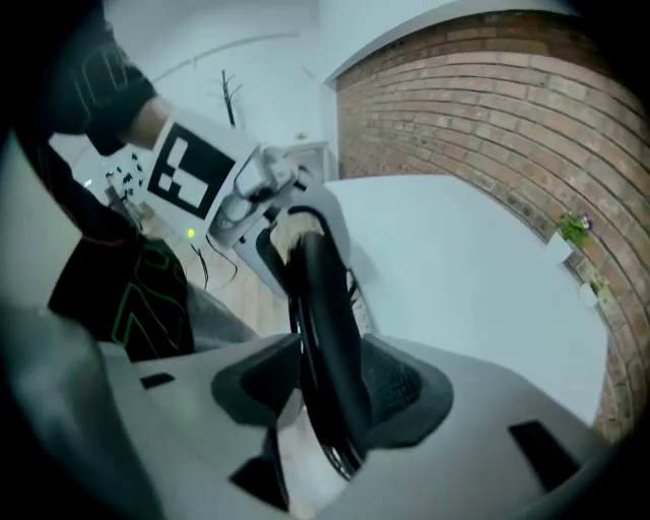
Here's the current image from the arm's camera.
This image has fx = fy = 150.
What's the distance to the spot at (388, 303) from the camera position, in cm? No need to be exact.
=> 19 centimeters.
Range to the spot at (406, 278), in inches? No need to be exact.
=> 8 inches.
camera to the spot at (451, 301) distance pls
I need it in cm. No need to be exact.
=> 18 centimeters.
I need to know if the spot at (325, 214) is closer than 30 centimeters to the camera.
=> Yes.
